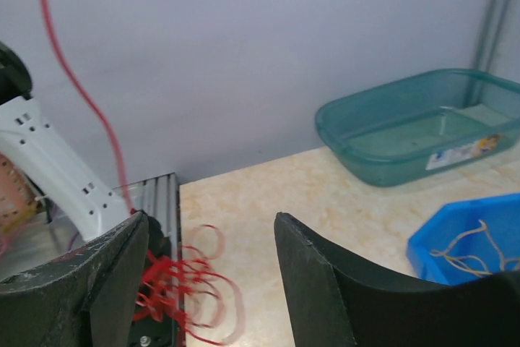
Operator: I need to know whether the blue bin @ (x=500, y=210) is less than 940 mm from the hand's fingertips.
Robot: Yes.
